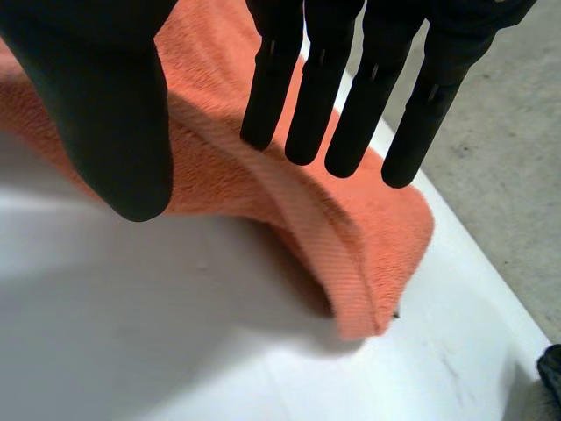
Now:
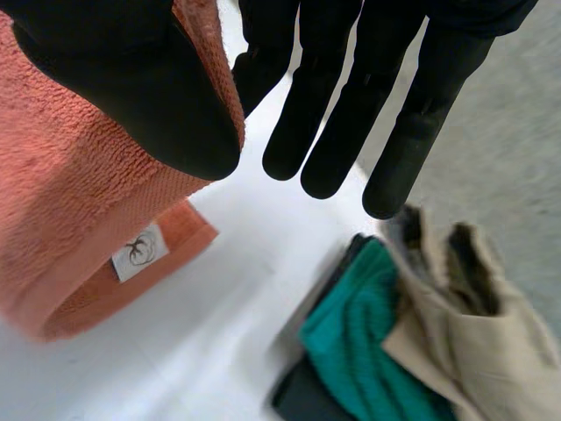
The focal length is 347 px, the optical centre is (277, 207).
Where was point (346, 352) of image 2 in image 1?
out of view
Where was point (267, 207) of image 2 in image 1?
[427, 282]
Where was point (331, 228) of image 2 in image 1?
[496, 334]
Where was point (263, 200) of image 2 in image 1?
[421, 272]
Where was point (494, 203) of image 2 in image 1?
out of view
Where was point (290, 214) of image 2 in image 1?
[451, 299]
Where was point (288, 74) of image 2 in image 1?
hidden
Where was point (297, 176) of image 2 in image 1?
[446, 258]
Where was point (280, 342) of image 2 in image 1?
out of view
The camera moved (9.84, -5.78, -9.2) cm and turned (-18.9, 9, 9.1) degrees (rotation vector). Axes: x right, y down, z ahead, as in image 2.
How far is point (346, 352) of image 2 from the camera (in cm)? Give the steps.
Same point in image 1: out of view, so can't triangulate
Estimated depth: about 25.3 cm
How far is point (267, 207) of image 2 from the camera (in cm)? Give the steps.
Same point in image 1: (427, 282)
Lens distortion: small
With the camera's turn undone = (427, 282) rotated by (18.9, -9, -9.1) degrees = (366, 147)
Disparity in x = 366 - 267 = 99 px
Pixels from centre = 366 - 277 = 89 px
Depth = (focal length * move right - pixels from centre * move ahead) / disparity = (347 * 9.84 - 89 * (-9.2)) / 99 = (3414.48 - (-818.8)) / 99 = 4233.28 / 99 = 42.8 cm
